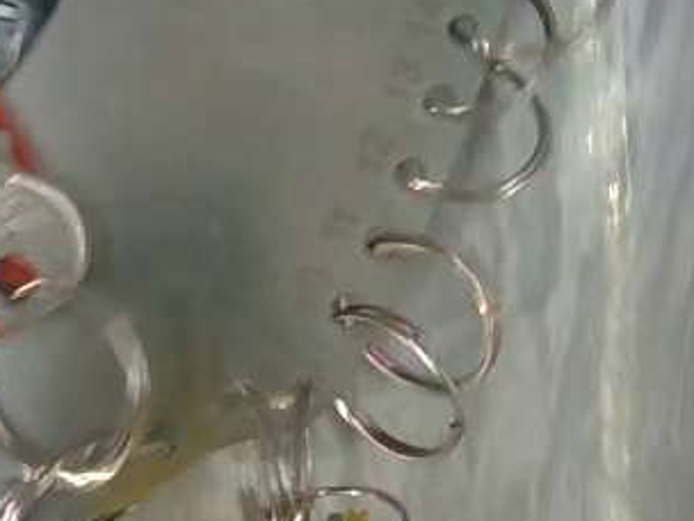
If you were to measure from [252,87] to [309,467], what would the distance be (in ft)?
0.170

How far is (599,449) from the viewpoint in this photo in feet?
0.439

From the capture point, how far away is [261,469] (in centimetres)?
12.1

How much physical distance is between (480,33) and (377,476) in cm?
6.3

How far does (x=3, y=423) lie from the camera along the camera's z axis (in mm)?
111

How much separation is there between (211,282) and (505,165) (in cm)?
4.4

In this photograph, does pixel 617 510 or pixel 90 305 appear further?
pixel 617 510

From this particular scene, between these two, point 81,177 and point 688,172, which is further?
point 688,172

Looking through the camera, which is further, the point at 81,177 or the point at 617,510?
the point at 617,510

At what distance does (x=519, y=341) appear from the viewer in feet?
0.425

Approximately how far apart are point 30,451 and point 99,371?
0.044 feet

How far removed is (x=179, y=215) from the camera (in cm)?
11.6

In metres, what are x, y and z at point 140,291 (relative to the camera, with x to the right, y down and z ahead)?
(-0.027, 0.004, 0.115)

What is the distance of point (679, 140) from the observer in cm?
13.4

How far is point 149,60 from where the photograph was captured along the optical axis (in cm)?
11.5

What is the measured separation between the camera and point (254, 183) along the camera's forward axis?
119mm

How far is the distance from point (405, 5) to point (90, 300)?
57mm

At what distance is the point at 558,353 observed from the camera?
131mm

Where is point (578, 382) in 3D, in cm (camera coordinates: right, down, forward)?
(3.4, 1.8, 13.2)

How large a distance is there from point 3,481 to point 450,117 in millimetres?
77

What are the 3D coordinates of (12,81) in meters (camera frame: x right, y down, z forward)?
(-0.041, -0.022, 0.111)
